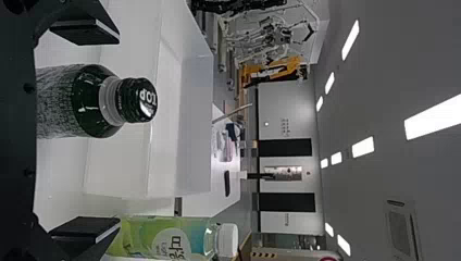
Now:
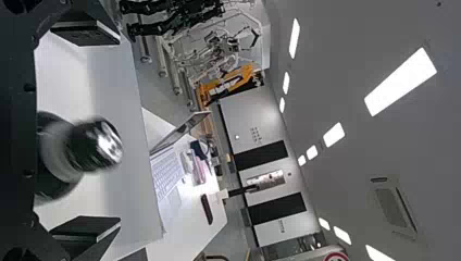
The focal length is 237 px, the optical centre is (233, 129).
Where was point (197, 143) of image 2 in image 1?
[232, 125]
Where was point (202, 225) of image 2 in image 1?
[220, 196]
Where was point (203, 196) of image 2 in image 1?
[227, 172]
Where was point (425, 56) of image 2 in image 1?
out of view
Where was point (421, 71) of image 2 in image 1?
out of view
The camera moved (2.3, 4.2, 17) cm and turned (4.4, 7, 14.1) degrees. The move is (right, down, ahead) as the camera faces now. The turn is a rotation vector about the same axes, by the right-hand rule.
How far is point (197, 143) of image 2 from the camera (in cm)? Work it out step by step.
Same point in image 1: (232, 125)
Lens distortion: small
Without the rotation = (232, 125) rotated by (-4.4, -7, -14.1) degrees = (204, 147)
Shift in x = 204 - 197 = 7 px, too small to triangulate
Estimated depth ~ 136.8 cm
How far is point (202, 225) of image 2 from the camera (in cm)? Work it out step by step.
Same point in image 1: (220, 196)
Lens distortion: small
Without the rotation = (220, 196) rotated by (-4.4, -7, -14.1) degrees = (210, 222)
Shift in x = 210 - 202 = 8 px, too small to triangulate
Estimated depth ~ 113.1 cm
